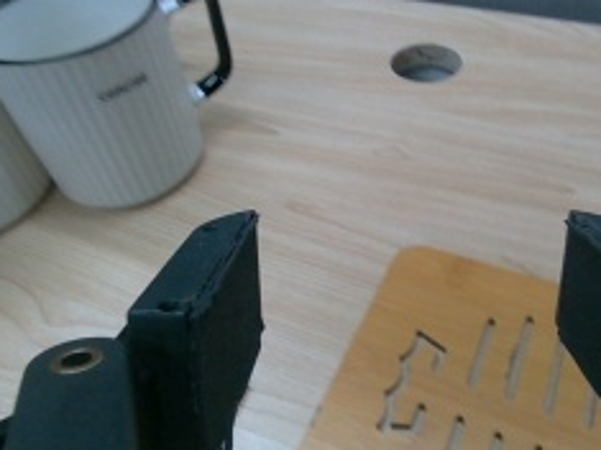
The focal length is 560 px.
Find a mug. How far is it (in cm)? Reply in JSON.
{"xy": [31, 44], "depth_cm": 28.6}
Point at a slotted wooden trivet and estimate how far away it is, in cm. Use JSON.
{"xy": [466, 430], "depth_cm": 21.0}
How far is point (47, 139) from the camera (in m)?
0.267
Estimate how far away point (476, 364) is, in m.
0.229
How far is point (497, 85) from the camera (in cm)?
36.4
